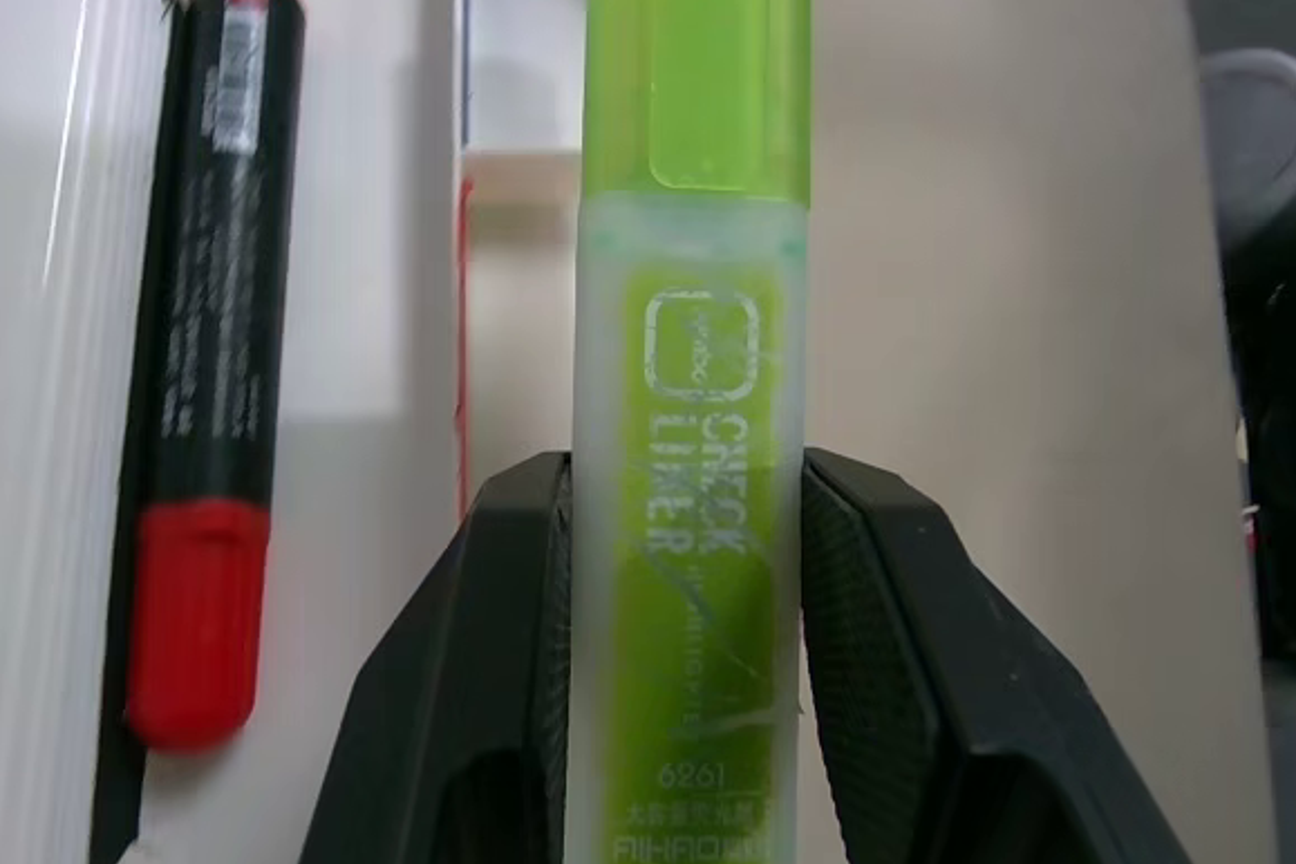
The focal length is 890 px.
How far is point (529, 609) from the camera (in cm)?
6.6
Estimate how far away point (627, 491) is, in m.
0.087
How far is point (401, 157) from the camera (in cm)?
18.1
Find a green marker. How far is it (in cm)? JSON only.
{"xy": [688, 410], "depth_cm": 8.6}
